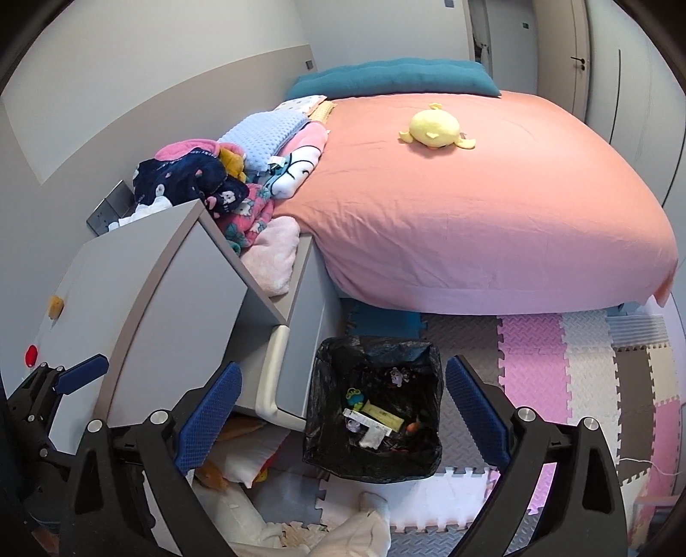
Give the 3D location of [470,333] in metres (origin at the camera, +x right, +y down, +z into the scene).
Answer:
(0.452, 0.157, 0.842)

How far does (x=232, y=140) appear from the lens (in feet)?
2.363

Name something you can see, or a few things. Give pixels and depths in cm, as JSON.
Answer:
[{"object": "black trash bag", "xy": [372, 411], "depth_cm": 74.7}]

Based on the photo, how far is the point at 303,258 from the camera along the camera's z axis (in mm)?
642

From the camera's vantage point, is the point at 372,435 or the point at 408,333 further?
the point at 408,333

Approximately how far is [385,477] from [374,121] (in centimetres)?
128.0

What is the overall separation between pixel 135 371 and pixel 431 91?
6.010 feet

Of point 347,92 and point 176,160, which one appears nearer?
point 176,160

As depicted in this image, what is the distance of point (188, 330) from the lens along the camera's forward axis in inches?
11.10

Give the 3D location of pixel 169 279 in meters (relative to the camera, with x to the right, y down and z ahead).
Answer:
(-0.198, -0.011, 0.252)

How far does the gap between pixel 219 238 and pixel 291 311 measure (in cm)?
26.4

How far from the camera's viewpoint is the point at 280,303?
572 millimetres

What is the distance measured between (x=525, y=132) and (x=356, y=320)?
3.592ft

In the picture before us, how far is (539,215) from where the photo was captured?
1.751 feet

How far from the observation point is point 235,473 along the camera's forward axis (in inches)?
21.46

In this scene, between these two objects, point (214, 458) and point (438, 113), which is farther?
point (438, 113)

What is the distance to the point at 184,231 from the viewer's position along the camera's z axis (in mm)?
271

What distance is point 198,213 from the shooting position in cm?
29.2
